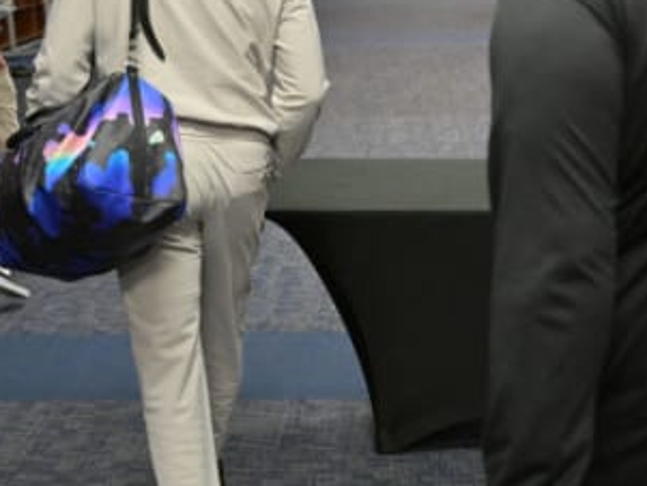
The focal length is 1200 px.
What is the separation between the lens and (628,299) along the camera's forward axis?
1.10 meters

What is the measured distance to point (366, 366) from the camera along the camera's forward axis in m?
3.21

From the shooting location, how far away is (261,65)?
249cm

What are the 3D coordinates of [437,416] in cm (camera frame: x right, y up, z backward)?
(31, -47, -323)

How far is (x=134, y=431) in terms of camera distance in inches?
139

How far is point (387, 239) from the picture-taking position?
116 inches

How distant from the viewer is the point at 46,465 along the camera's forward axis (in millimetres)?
3322

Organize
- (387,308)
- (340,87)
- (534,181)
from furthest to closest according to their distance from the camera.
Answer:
(340,87), (387,308), (534,181)

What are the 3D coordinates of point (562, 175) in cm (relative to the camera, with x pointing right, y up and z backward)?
(21, 6, -103)

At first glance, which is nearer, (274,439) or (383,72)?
(274,439)

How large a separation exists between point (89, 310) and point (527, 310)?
147 inches

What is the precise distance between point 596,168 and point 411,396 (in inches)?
88.1

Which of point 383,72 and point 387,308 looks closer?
point 387,308

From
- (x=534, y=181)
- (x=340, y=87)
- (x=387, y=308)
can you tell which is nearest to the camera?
(x=534, y=181)

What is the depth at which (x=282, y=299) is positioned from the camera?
471 centimetres

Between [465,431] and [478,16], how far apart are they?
41.8 ft

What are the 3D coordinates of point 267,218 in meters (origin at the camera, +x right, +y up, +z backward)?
(-0.13, 0.06, -2.86)

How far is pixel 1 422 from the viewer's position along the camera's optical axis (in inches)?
142

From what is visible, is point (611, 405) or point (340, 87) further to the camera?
point (340, 87)

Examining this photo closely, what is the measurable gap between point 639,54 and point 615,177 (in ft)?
0.37

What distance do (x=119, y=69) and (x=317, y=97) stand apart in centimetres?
42

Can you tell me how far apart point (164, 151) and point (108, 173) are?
0.11 meters

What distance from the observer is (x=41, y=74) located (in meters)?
2.40
